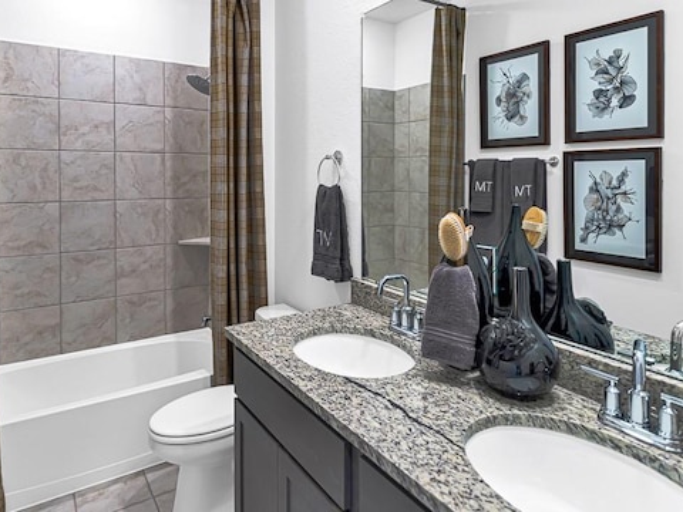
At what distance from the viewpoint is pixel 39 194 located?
7.68 ft

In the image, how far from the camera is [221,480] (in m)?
1.80

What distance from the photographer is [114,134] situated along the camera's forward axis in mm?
2518

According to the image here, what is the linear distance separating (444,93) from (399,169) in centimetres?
33

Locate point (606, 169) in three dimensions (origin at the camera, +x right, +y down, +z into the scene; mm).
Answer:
(570, -186, 1055)

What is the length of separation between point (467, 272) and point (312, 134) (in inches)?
49.9

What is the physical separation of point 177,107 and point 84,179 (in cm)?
66

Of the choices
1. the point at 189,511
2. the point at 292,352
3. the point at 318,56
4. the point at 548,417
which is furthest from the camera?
the point at 318,56

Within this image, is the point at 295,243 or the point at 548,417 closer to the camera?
the point at 548,417

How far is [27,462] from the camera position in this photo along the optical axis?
74.5 inches

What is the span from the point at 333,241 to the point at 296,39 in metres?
1.04

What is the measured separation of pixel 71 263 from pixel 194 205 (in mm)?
743

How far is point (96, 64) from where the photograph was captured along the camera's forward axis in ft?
7.97

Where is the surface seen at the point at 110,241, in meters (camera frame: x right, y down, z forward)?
(-1.29, -0.08, 2.56)

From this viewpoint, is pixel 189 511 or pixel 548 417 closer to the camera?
pixel 548 417

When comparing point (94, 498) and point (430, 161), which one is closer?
point (430, 161)

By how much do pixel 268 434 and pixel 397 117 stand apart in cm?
113

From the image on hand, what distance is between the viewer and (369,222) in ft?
6.10

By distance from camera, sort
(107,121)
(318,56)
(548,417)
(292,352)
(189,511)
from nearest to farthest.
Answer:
(548,417)
(292,352)
(189,511)
(318,56)
(107,121)

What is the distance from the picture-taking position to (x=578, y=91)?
110 centimetres

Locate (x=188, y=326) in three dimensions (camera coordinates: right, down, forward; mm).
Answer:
(-948, 435, 2861)

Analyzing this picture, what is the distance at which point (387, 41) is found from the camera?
66.5 inches

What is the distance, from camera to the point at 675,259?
3.15ft
